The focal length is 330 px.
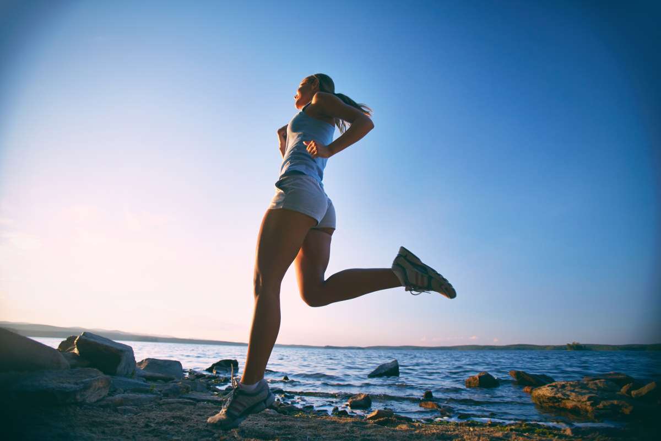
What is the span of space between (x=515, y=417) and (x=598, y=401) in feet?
4.33

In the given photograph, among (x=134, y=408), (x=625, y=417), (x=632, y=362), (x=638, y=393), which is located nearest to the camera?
(x=134, y=408)

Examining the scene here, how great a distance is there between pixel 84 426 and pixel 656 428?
609 centimetres

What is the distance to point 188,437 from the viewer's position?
210 centimetres

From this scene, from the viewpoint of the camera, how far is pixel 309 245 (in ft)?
8.31

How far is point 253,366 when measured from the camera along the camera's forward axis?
1.99 m

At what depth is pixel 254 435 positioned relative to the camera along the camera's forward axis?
226cm

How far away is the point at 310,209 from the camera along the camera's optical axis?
7.16ft

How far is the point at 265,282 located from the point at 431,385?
967cm

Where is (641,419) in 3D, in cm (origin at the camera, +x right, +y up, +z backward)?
(452, -288, -472)

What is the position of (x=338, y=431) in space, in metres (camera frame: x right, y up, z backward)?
(0.06, -1.69, -2.61)

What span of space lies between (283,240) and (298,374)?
12.6m

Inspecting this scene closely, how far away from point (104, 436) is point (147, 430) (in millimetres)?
340

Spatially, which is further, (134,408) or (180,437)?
(134,408)

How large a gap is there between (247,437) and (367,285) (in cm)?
130

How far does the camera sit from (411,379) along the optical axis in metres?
11.6

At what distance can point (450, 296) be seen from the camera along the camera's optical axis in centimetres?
226

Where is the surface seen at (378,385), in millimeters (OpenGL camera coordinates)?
(1429, -4933, -9773)

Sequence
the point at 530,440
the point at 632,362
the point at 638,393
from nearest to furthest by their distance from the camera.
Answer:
1. the point at 530,440
2. the point at 638,393
3. the point at 632,362

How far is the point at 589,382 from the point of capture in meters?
6.04

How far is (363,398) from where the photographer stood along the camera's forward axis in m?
5.98

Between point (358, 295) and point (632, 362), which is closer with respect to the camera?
point (358, 295)

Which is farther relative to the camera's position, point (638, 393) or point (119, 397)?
point (638, 393)
